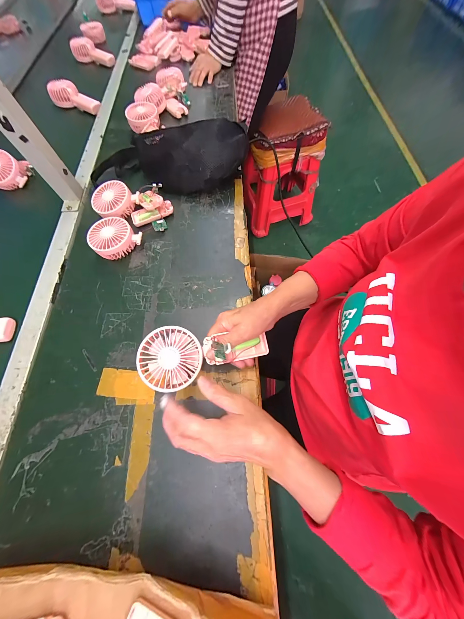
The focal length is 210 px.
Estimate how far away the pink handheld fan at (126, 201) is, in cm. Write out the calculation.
Endpoints: (90, 198), (173, 211)
Real size ≈ 19.4 cm
Size in pixels = √((173 - 90)² + (211 - 198)²) = 84 px
Distance from the camera = focal length × real size / size in pixels = 210 × 19.4 / 84 = 48.5 cm
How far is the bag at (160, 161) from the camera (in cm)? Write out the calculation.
Endpoints: (91, 179), (247, 146)
Real size ≈ 37.7 cm
Size in pixels = √((247 - 91)² + (179 - 146)²) = 159 px
Distance from the camera = focal length × real size / size in pixels = 210 × 37.7 / 159 = 49.8 cm
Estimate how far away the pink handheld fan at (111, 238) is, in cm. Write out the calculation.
Endpoints: (86, 238), (141, 238)
Real size ≈ 11.9 cm
Size in pixels = 141 - 86 = 55 px
Distance from the camera = focal length × real size / size in pixels = 210 × 11.9 / 55 = 45.4 cm
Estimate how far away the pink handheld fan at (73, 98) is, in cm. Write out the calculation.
Endpoints: (46, 90), (100, 102)
Real size ≈ 17.1 cm
Size in pixels = √((100 - 46)² + (102 - 90)²) = 55 px
Distance from the camera = focal length × real size / size in pixels = 210 × 17.1 / 55 = 65.3 cm
